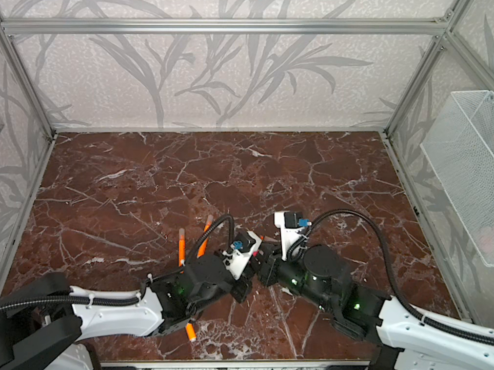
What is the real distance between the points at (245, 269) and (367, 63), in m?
0.77
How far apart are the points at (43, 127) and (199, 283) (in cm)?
89.0
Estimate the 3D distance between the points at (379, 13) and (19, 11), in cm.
96.1
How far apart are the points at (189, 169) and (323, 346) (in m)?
0.60
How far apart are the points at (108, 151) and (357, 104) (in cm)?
84.7
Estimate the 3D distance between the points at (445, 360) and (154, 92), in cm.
97.0
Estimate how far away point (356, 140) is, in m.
1.22
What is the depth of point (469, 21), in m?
0.92
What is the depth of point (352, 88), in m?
1.16
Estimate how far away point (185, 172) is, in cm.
112.8
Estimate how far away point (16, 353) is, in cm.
42.6
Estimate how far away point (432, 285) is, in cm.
89.7
